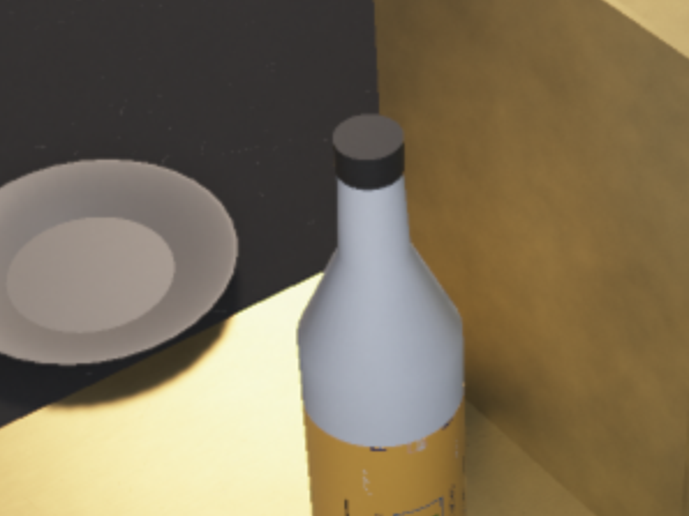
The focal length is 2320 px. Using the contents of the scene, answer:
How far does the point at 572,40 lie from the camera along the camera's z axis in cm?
102.7

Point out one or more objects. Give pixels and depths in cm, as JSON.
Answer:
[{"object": "plate", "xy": [86, 262], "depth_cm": 137.0}, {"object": "bottle", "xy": [382, 413], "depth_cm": 103.9}]

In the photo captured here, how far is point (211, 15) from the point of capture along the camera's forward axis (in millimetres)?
1550

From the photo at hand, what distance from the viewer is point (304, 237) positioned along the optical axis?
1.384m

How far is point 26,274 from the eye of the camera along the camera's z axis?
136.5 centimetres

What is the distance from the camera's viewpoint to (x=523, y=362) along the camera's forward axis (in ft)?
3.947

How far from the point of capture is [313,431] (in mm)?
1073

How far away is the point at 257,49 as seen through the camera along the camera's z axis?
1520 millimetres
